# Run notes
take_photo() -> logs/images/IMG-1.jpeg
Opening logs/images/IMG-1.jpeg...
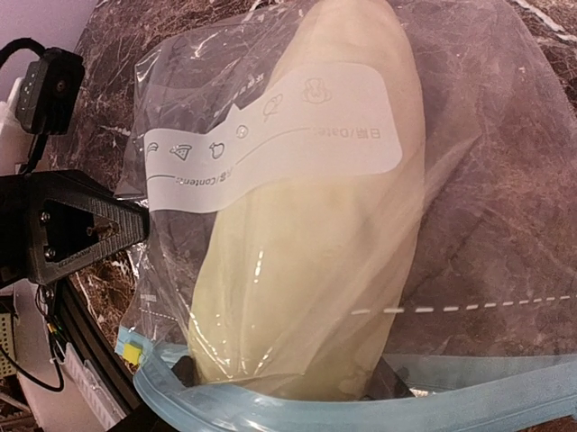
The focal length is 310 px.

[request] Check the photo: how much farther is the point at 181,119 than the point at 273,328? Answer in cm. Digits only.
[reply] 13.1
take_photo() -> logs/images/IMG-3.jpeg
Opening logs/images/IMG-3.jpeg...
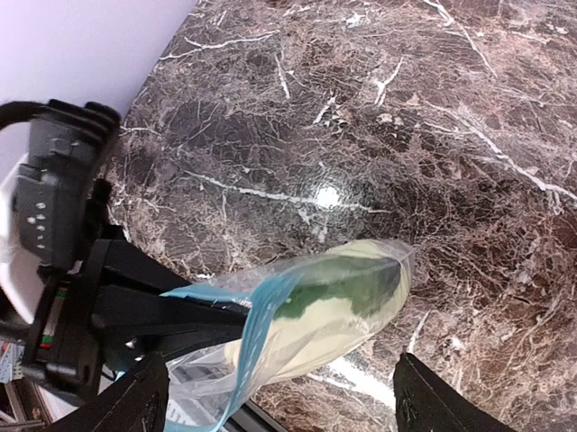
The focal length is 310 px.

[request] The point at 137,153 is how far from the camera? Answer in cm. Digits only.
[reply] 48.9
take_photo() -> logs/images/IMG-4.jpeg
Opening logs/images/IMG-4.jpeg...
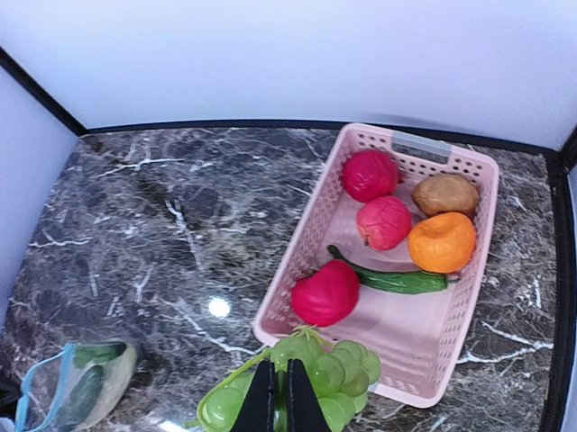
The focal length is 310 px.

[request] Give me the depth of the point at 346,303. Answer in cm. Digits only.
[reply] 31.6
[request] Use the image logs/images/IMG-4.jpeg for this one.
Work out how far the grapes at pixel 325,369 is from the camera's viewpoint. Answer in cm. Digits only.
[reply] 10.4
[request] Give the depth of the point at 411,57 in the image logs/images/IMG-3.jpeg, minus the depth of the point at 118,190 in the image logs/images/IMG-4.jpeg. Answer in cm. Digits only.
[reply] -30.3
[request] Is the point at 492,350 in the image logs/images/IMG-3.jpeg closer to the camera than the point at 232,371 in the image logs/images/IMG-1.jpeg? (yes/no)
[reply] no
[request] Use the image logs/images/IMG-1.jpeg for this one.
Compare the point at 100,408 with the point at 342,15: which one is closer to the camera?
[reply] point at 342,15
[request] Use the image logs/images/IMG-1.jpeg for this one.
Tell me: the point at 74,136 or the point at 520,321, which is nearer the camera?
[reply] point at 520,321
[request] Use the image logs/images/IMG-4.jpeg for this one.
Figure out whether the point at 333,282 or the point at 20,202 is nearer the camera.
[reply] point at 333,282
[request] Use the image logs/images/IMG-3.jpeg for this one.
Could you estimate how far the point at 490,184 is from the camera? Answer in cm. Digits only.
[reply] 23.0
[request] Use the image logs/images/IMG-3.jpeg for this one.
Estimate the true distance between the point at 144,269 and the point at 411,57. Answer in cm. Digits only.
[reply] 33.0
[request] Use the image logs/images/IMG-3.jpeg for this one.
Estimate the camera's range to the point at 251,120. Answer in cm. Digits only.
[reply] 37.6
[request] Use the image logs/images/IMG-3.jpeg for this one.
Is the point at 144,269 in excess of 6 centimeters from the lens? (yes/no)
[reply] yes
